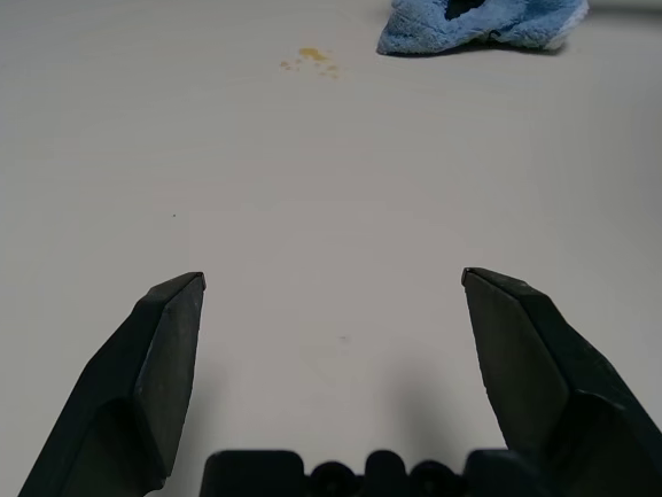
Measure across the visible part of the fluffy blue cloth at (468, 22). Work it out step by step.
True span: about 14.9 cm
Edges: (388, 22), (578, 22)
Span in the image = 578 - 388 = 190 px
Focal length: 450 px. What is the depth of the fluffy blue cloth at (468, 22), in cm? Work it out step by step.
Depth = focal length * true span / span in the image = 450 * 14.9 / 190 = 35.3 cm
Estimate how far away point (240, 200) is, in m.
0.242
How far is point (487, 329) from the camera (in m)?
0.107
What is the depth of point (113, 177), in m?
0.259
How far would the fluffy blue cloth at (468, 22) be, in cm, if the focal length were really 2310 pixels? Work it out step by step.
Depth = focal length * true span / span in the image = 2310 * 14.9 / 190 = 181.2 cm
